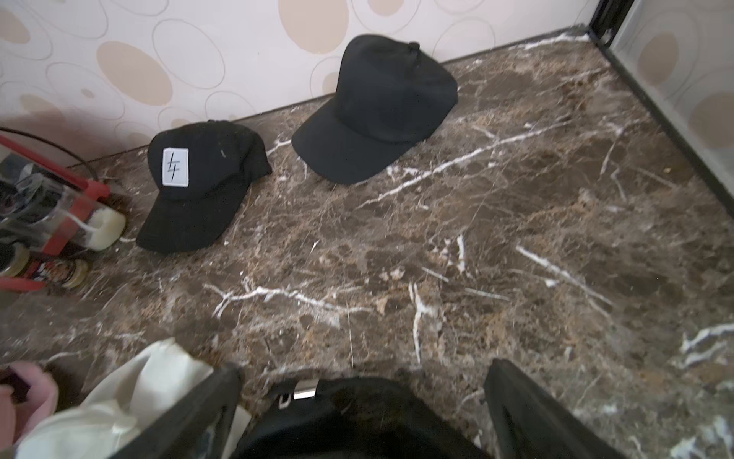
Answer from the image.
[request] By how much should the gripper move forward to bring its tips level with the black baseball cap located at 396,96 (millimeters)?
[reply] Approximately 279 mm.
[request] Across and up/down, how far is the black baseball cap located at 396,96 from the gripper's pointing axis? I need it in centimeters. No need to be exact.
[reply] To line the gripper up with the black baseball cap located at 396,96 in its own frame, it should move 3 cm right and 8 cm up.
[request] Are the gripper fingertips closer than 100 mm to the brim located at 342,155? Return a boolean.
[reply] False
